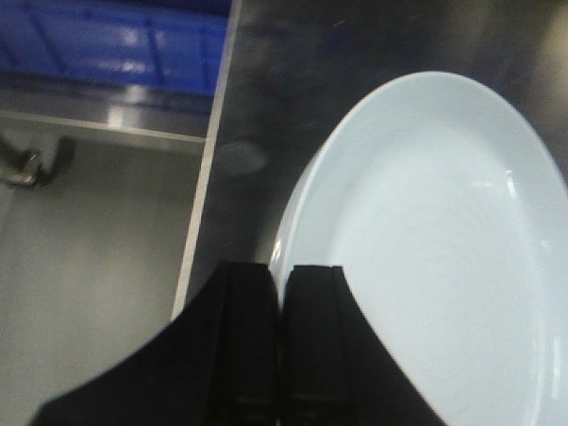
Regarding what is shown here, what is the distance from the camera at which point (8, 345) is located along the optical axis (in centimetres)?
97.8

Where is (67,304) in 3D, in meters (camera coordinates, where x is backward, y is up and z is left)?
(-1.012, -0.199, 0.469)

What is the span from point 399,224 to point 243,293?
0.096m

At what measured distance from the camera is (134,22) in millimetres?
518

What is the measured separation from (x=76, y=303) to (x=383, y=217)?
0.985 meters

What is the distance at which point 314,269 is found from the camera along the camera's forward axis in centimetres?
11.4

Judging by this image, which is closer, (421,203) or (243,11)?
(421,203)

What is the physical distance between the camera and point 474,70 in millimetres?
270

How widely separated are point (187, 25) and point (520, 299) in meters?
0.449

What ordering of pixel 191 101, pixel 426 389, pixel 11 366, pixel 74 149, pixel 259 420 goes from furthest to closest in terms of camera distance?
1. pixel 74 149
2. pixel 11 366
3. pixel 191 101
4. pixel 426 389
5. pixel 259 420

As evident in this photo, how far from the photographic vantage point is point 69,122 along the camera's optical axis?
648 mm

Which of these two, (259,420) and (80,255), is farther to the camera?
(80,255)

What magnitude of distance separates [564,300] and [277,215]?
135 mm

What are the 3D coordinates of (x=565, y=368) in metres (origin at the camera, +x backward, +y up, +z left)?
(-0.210, -0.067, -0.121)

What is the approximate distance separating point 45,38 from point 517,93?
538mm

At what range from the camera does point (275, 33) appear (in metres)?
0.260

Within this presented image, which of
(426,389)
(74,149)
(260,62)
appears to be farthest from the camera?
(74,149)

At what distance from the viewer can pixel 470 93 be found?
7.50 inches

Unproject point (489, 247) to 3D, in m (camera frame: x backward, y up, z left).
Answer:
(-0.210, -0.015, -0.090)

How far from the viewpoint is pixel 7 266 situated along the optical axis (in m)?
1.019

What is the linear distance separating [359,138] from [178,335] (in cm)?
10.5

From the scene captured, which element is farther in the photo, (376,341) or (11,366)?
(11,366)

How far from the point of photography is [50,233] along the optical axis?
1.048m
